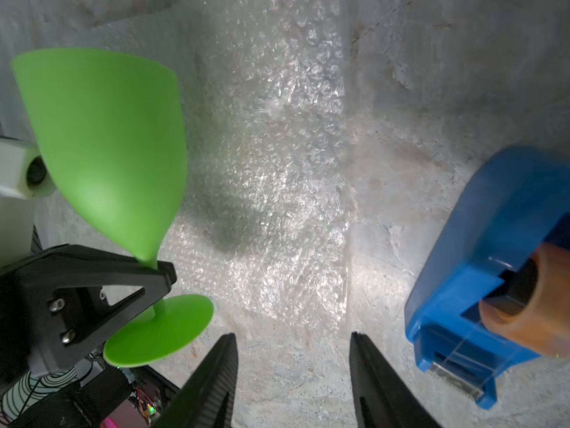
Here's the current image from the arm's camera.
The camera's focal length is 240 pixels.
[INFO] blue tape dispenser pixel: (495, 259)
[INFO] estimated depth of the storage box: Not in this picture.
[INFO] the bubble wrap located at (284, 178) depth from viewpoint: 18.9 cm.
